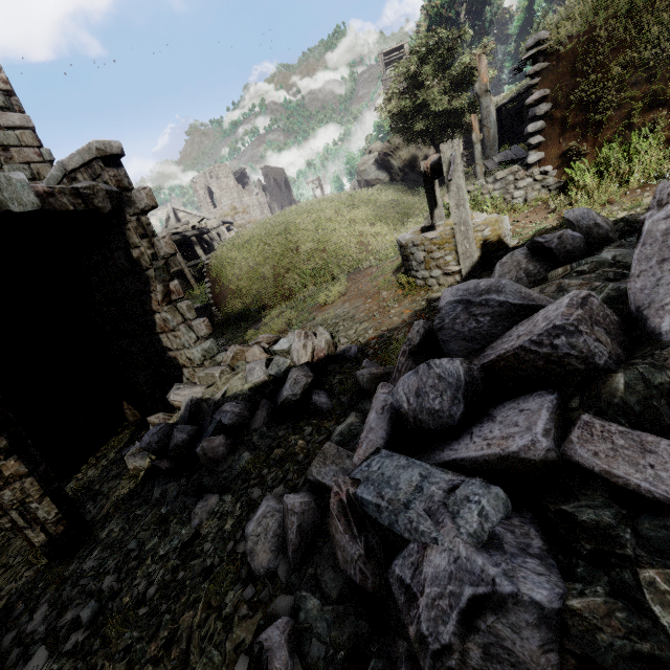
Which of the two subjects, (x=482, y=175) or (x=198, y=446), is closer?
(x=198, y=446)

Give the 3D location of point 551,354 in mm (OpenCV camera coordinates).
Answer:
(1269, 114, 1966)

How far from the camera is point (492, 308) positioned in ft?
9.11

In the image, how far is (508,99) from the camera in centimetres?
1917

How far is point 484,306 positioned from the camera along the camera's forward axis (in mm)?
2838

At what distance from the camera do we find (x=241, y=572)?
2896 mm

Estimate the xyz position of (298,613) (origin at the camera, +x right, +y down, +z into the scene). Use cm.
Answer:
(-26, 197, 237)

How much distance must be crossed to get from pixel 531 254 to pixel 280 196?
51558mm

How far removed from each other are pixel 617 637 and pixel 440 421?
4.08 ft

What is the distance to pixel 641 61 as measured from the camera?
18.8 ft

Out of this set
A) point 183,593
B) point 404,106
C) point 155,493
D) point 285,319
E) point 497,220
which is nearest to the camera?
point 183,593

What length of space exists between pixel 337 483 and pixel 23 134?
11.7 meters

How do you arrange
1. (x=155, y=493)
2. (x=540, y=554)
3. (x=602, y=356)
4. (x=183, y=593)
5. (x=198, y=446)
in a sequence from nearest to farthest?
(x=540, y=554) → (x=602, y=356) → (x=183, y=593) → (x=198, y=446) → (x=155, y=493)

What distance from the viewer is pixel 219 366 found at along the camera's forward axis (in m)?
6.07

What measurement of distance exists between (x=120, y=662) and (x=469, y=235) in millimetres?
6411

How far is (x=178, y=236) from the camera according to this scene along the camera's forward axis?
26203 millimetres

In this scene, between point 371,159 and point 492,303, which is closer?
point 492,303

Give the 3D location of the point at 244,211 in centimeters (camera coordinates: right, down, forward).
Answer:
(-1129, -1534, 4178)

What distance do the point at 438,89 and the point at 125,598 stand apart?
2077 cm

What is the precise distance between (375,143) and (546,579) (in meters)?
36.2

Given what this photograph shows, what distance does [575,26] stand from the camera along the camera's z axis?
20.5 ft

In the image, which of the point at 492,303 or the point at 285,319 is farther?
the point at 285,319

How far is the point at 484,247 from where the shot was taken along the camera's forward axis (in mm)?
5547
